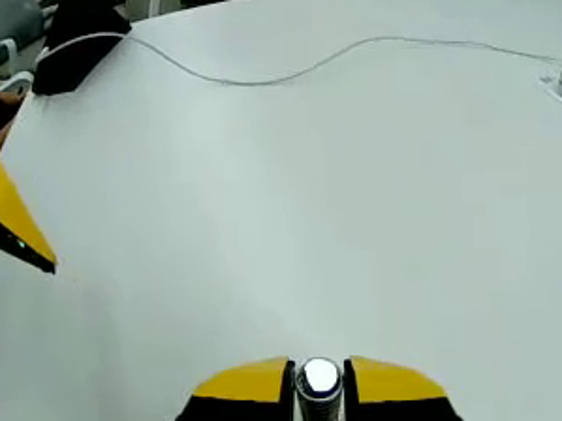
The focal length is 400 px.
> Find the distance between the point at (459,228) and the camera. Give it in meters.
Close to 0.227 meters.
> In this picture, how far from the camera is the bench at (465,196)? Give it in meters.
I'd estimate 0.246 meters.
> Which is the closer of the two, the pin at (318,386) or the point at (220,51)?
The pin at (318,386) is the nearer one.
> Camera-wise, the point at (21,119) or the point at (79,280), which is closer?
The point at (79,280) is closest.
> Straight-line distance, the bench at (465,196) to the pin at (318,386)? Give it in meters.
About 0.184 meters, straight-line.
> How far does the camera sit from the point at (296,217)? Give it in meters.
0.247 meters from the camera.
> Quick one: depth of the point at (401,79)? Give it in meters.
0.370 meters, roughly.
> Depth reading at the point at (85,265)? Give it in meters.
0.230 meters from the camera.
